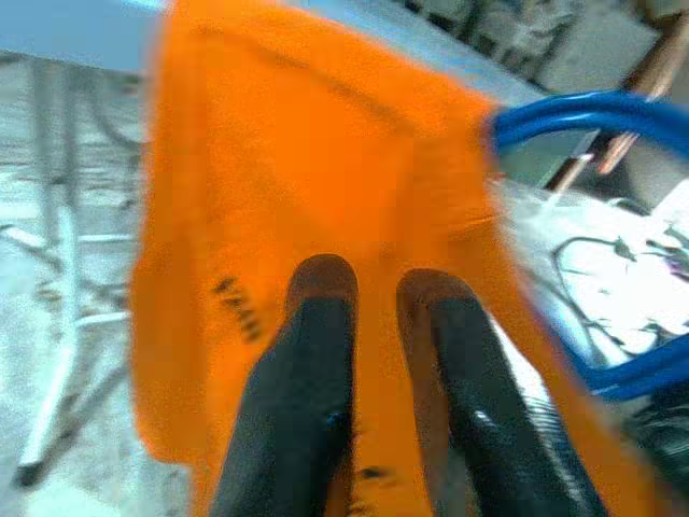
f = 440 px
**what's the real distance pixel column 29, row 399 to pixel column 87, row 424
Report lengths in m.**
My estimate is 0.111 meters.

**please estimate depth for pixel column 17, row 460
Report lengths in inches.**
That's 27.0 inches.

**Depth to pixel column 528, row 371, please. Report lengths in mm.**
I'd estimate 64 millimeters.

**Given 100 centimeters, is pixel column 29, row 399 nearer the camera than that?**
yes

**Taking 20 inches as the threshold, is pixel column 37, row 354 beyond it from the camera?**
yes

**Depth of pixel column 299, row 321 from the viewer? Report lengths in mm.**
Its depth is about 68 millimeters.

